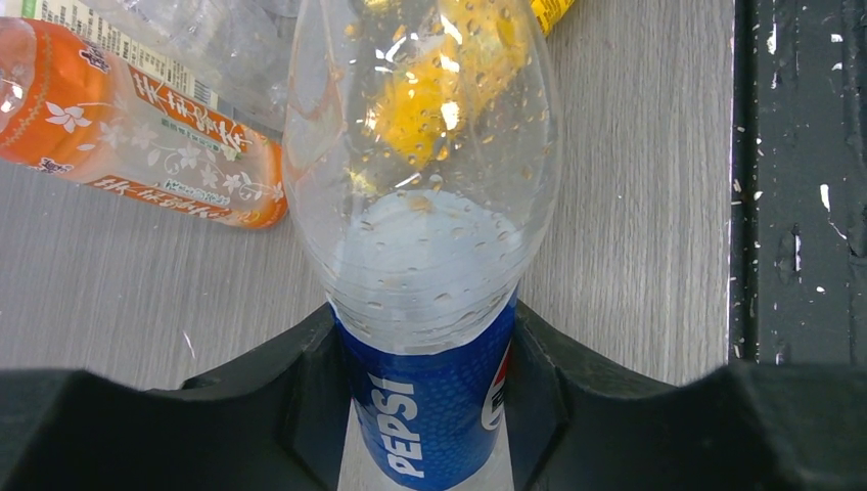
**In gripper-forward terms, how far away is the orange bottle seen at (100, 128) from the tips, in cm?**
8.8

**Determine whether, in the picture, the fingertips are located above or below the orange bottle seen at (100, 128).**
below

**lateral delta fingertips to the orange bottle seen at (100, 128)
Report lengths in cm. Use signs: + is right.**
-14.8

